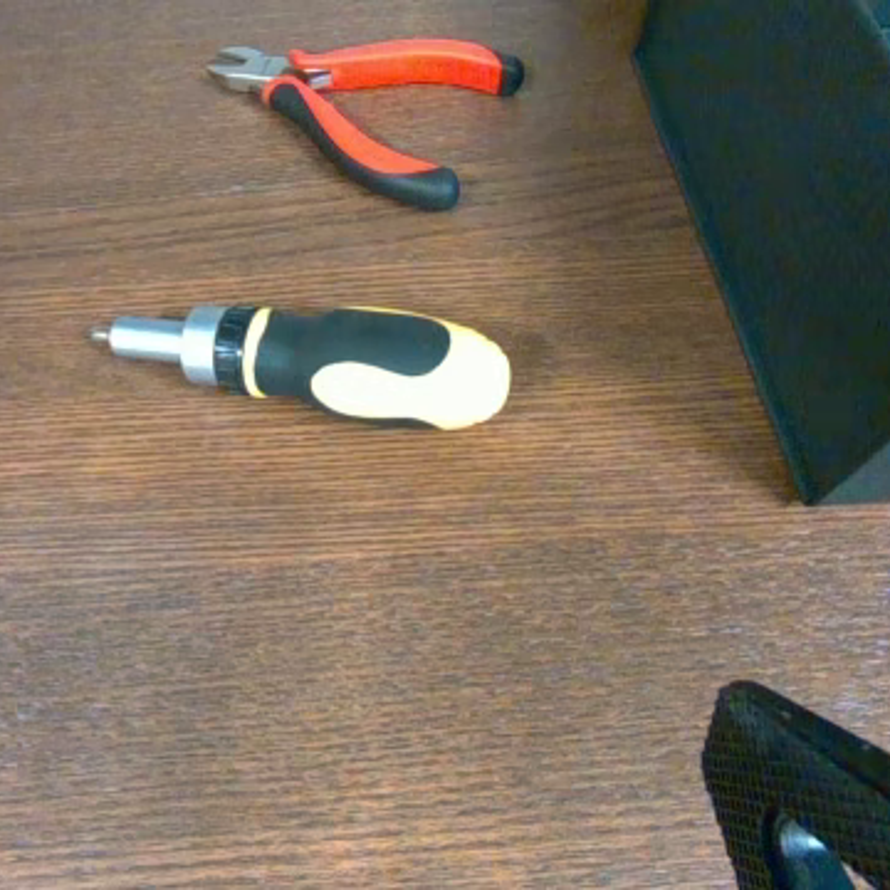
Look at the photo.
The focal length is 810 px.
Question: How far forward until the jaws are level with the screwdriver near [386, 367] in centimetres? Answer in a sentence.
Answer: The axial distance from the jaws to the screwdriver is 11.5 cm.

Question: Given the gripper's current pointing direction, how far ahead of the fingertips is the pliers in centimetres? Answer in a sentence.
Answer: Ignoring sideways offset, the pliers are ahead of the fingertips along the gripper's axis by 24.0 cm.

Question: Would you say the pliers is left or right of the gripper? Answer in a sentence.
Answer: With the gripper as reference, the pliers sit to the right.

